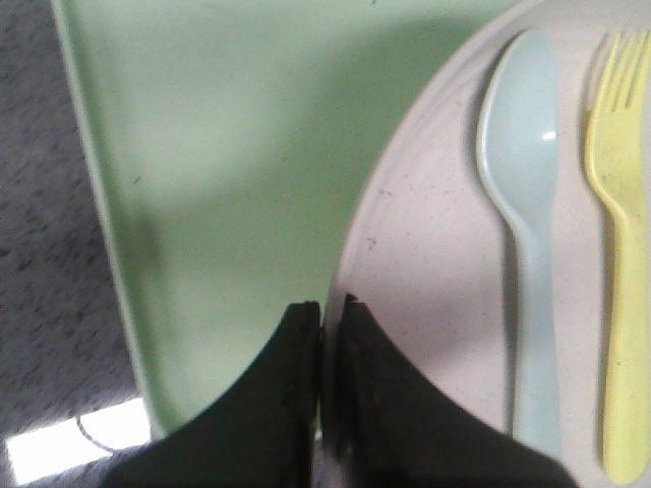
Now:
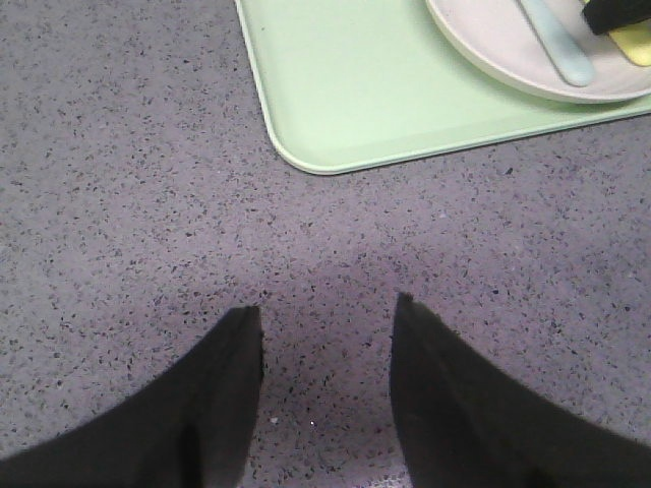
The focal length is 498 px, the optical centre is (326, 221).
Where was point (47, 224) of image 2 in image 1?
out of view
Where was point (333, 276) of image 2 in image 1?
out of view
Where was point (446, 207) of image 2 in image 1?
hidden
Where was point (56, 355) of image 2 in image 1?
out of view
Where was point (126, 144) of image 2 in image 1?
out of view
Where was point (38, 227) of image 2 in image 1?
out of view
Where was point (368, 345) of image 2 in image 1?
out of view
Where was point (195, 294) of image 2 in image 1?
out of view
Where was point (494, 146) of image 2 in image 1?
hidden
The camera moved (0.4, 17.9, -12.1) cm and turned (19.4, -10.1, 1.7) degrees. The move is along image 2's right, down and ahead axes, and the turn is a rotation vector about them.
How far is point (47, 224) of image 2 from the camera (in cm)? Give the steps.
In image 1: out of view, so can't triangulate
Depth by eye ~ 27.0 cm
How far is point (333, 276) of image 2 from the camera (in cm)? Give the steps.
In image 1: out of view, so can't triangulate
Depth by eye ~ 27.2 cm
